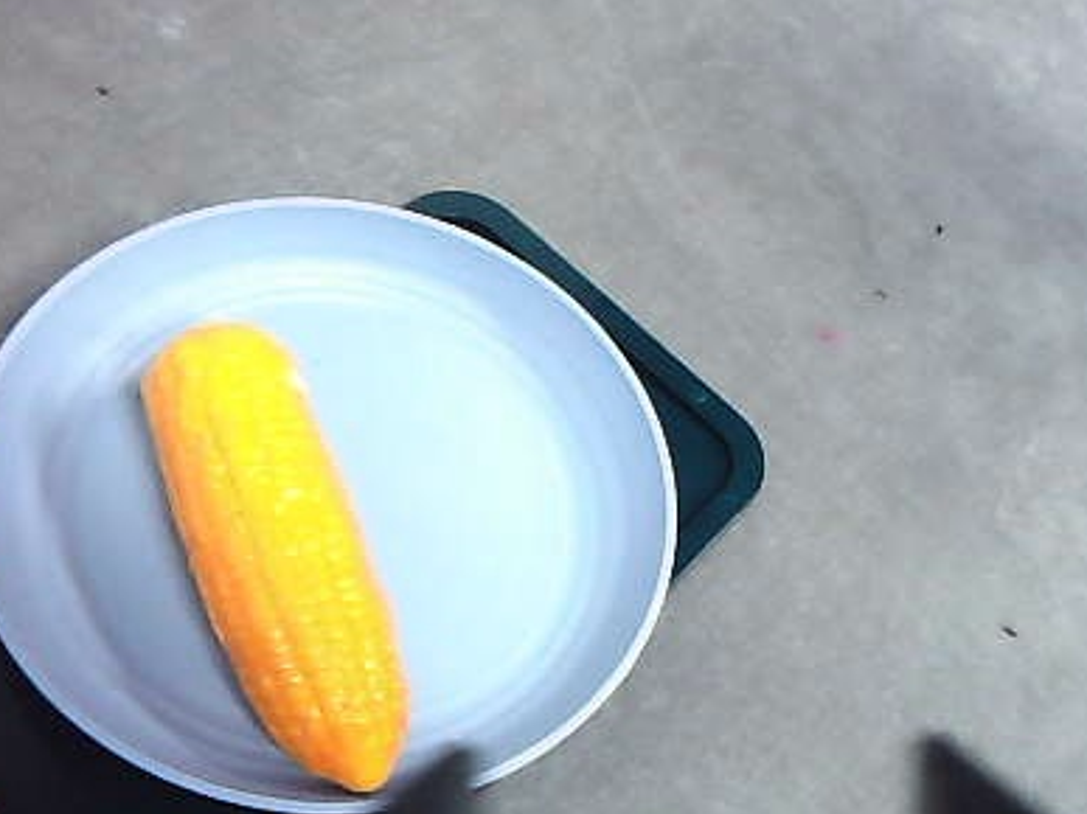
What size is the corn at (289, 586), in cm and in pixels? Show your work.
Physical span: about 13.9 cm
Edge pixels: (194, 330), (364, 788)
Apparent span = sqrt((364 - 194)^2 + (788 - 330)^2) = 489 px
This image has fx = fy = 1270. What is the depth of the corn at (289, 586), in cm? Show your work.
Depth = focal length * physical span / apparent span = 1270 * 13.9 / 489 = 36.1 cm
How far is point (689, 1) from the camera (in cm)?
57.5
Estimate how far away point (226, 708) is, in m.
0.357
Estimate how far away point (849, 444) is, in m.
0.479
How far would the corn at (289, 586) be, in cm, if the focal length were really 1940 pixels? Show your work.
Depth = focal length * physical span / apparent span = 1940 * 13.9 / 489 = 55.1 cm
